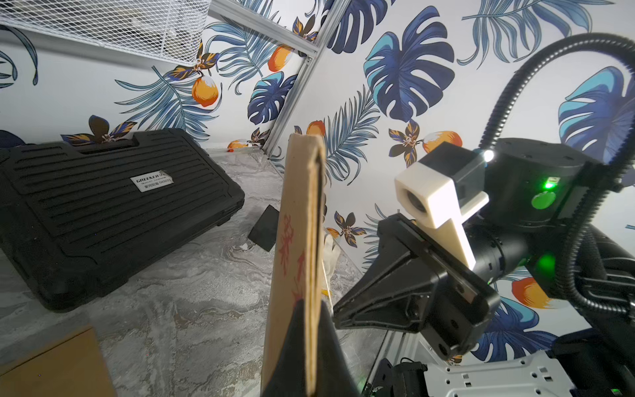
- Let me know whether point x=535, y=337 is farther from the camera than 200 mm. Write 1 for yes and 0 for no.
- 1
- Let me check the distance from the black tool case at x=103, y=212 to point x=535, y=337.
- 955 mm.
- How do point x=98, y=216 and point x=252, y=322 compare, which is closer to the camera?
- Point x=98, y=216.
- Which has the larger depth value, point x=446, y=111 or the black tool case at x=103, y=212?
- Point x=446, y=111.
- Between point x=98, y=216 and point x=414, y=154, how far is it?
- 706 mm.
- I'm wondering how far point x=433, y=56 is from point x=446, y=111.
- 135 mm.
